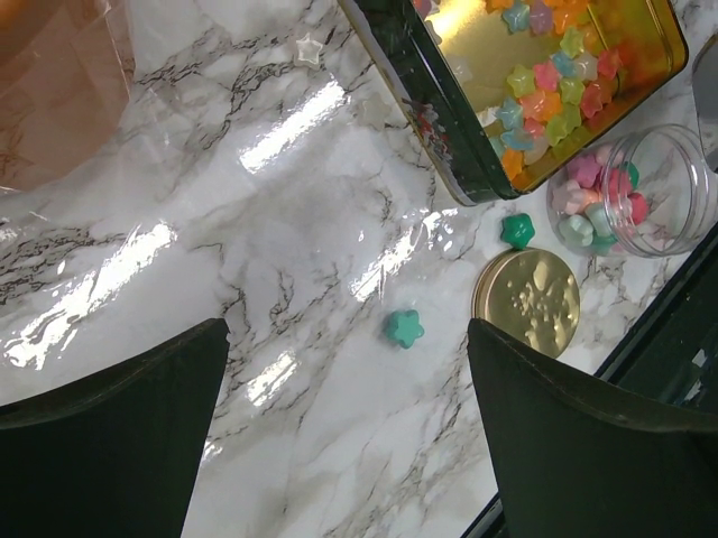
Q: what depth is the surface at column 298, row 55 at
No need to be exact. Answer in a sentence.
A: The surface at column 298, row 55 sits about 25 cm away.
Q: Verify: the surface at column 587, row 492 has smaller depth from the camera than the surface at column 381, row 451.
A: yes
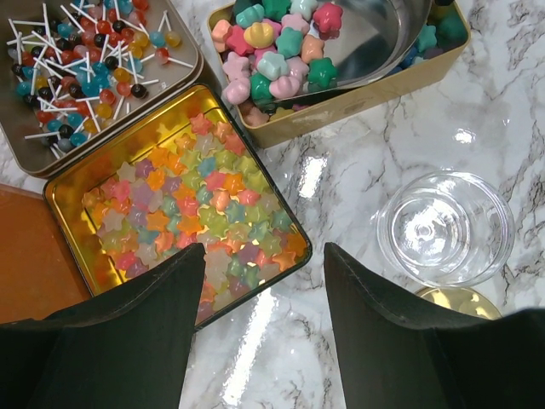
Q: what depth is the tiny star candies at column 197, row 205 at
No need to be exact. Answer in a sentence.
A: The tiny star candies at column 197, row 205 sits about 30 cm away.
Q: Verify: the lollipop candies at column 86, row 69 has smaller depth from the camera than the surface at column 278, row 102.
A: no
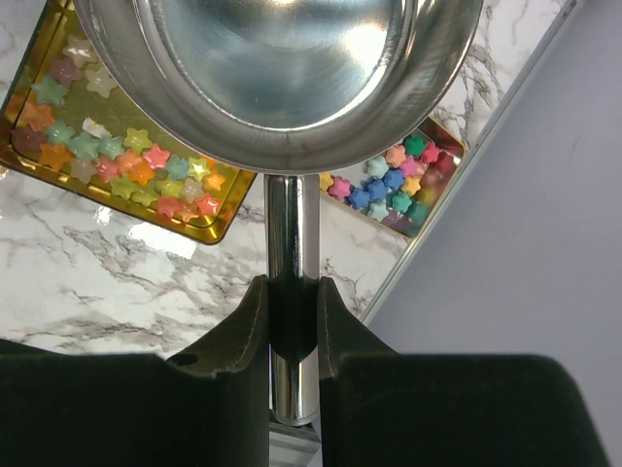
Q: what depth is the surface at column 600, row 190 at
No need to be exact. Answer in a sentence.
A: The surface at column 600, row 190 sits about 38 cm away.
Q: Verify: the surface at column 83, row 258 has smaller depth from the camera than the steel scoop at column 283, row 88.
A: no
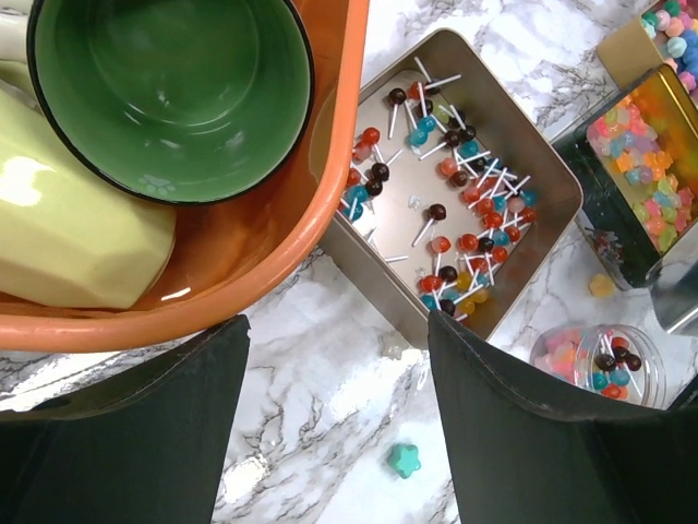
Q: what depth is the round tub at column 599, row 366 at
No need to be exact. Answer in a sentence.
A: The round tub at column 599, row 366 sits about 34 cm away.
Q: Verify: the green cup at column 169, row 92 has smaller depth from the camera than the glossy tin at column 644, row 186.
A: yes
